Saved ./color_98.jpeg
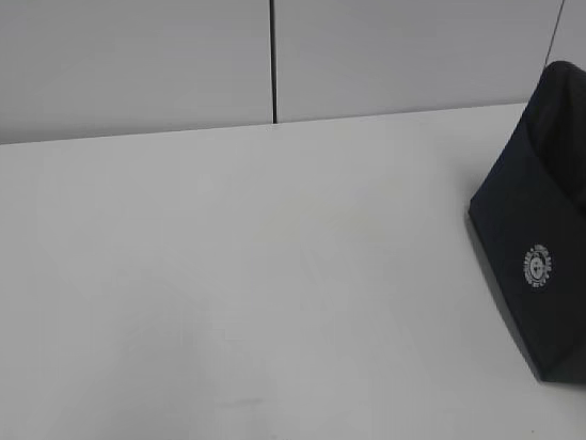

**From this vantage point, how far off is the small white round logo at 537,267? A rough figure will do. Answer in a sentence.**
The small white round logo at 537,267 lies at roughly 16 in from the camera.

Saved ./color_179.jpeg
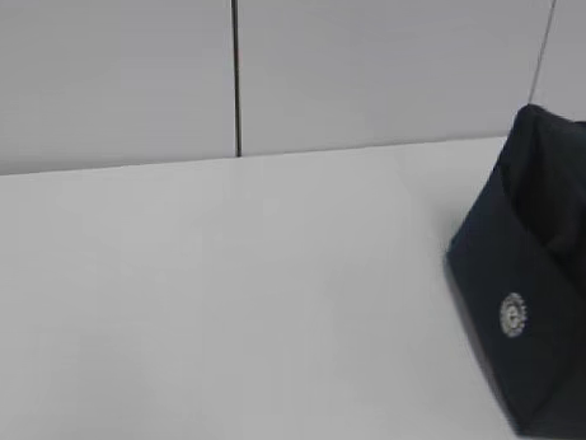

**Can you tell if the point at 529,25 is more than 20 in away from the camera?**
yep

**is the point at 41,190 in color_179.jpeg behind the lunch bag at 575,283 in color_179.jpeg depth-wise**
yep

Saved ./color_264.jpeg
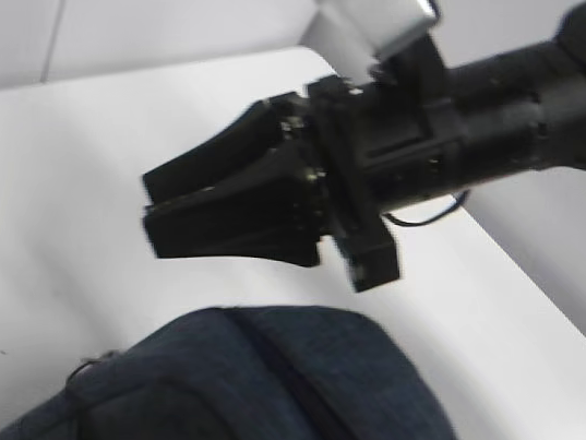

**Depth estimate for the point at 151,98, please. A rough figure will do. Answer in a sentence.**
Relative to the camera, the point at 151,98 sits at a depth of 19 in.

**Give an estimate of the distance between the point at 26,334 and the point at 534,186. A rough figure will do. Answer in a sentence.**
The 3D distance between the point at 26,334 and the point at 534,186 comes to 22 in.

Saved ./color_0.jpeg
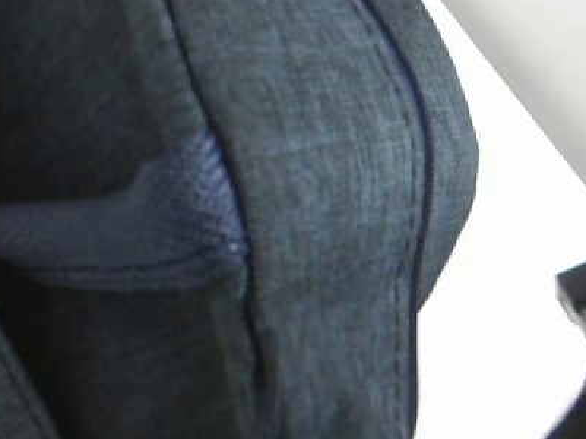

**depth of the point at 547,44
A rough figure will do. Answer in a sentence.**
The distance between the lens and the point at 547,44 is 25 in.

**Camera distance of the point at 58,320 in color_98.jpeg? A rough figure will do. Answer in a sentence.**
The point at 58,320 in color_98.jpeg appears at a camera distance of 19 in.

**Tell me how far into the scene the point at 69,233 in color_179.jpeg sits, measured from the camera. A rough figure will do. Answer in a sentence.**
In camera coordinates, the point at 69,233 in color_179.jpeg has a depth of 27 in.

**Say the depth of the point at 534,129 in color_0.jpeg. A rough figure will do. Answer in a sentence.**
As far as I can tell, the point at 534,129 in color_0.jpeg is 25 in from the camera.

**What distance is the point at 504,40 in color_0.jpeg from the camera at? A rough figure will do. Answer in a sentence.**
Seen from the camera, the point at 504,40 in color_0.jpeg lies at a depth of 26 in.

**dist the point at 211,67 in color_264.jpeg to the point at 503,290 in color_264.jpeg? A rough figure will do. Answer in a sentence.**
Between the point at 211,67 in color_264.jpeg and the point at 503,290 in color_264.jpeg, the distance is 15 in.

